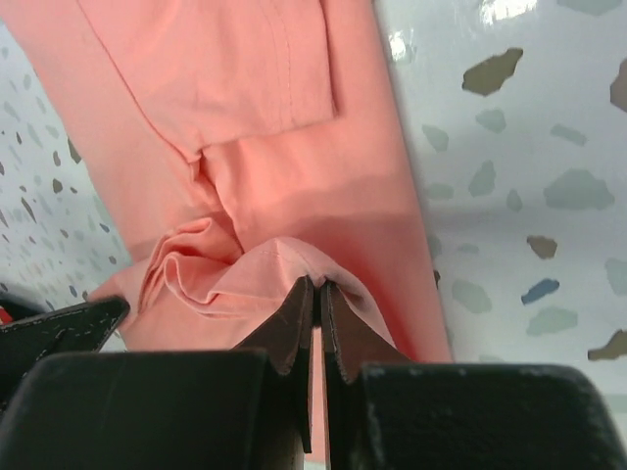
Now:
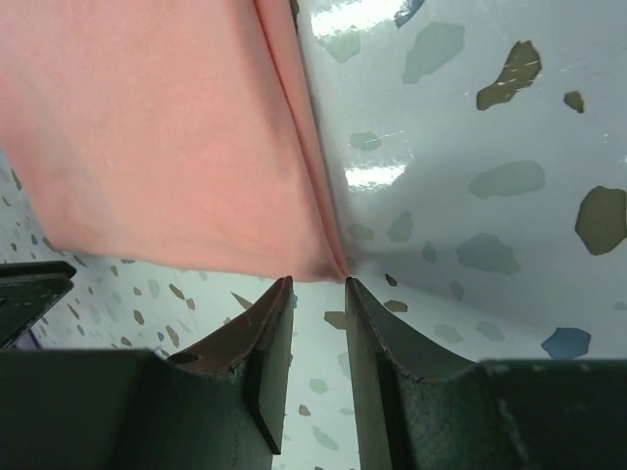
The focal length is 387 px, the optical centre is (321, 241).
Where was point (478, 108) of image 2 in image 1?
[588, 358]
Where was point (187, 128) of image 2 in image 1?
hidden
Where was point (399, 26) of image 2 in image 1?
[524, 303]
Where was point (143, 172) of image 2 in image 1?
hidden
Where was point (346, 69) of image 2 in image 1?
[478, 317]
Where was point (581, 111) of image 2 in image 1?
out of view
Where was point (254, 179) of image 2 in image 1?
hidden
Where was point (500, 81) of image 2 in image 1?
[605, 347]
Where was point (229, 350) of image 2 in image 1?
on the gripper
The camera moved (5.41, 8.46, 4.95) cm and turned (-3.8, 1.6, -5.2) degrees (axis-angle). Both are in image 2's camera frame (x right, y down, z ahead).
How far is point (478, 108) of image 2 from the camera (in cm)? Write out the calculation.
In image 1: (588, 358)
Lens distortion: small
Corrected for the turn = (588, 358) rotated by (3.8, -1.6, 5.2) degrees = (557, 351)
Parallax in y = 351 - 108 = 243 px
Pixels from centre = 351 - 241 = 110 px
Depth = (focal length * move down - pixels from centre * move ahead) / parallax = (387 * 8.46 - 110 * 4.95) / 243 = (3274.02 - 544.5) / 243 = 2729.52 / 243 = 11.2 cm
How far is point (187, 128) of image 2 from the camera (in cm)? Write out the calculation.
In image 1: hidden, so can't triangulate
Estimated depth ≈ 15.9 cm
